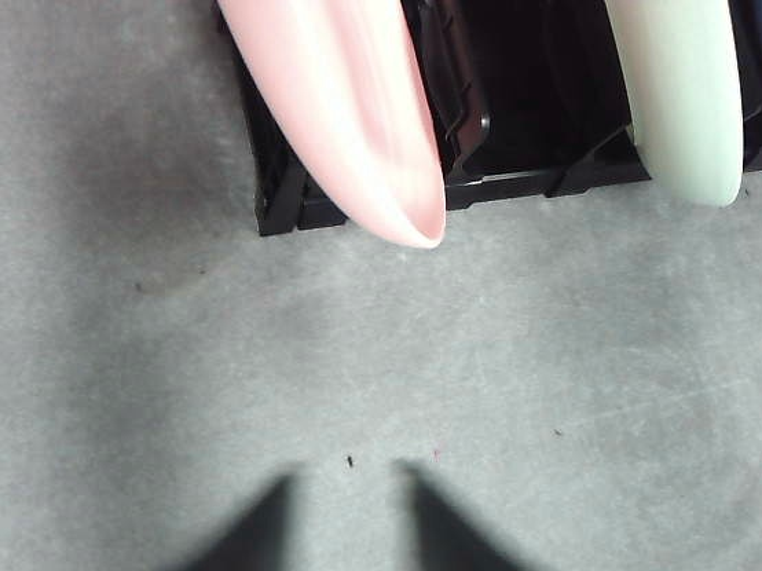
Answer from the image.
### To have my jaws aim straight at the pink plate located at (341, 109), which way in my camera view: up or down?
up

### What's the approach distance from the fingertips to the pink plate located at (341, 109) in mm? A rough figure will do. Don't use digits.
sixty-six millimetres

### Measure the sideways offset of the pink plate located at (341, 109) from the jaws. Use mm. A rough figure will do. Don't use digits.
left by four millimetres

